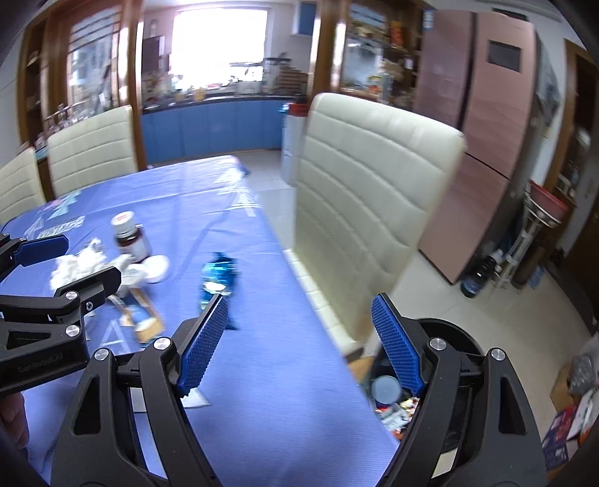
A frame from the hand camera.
sensor-to-point at (215, 92) distance ... 268.0 centimetres.
sensor-to-point at (144, 129) distance ... 224.5 centimetres.
sensor-to-point at (254, 407) distance ... 15.9 centimetres.
sensor-to-point at (341, 226) distance ... 50.3 centimetres.
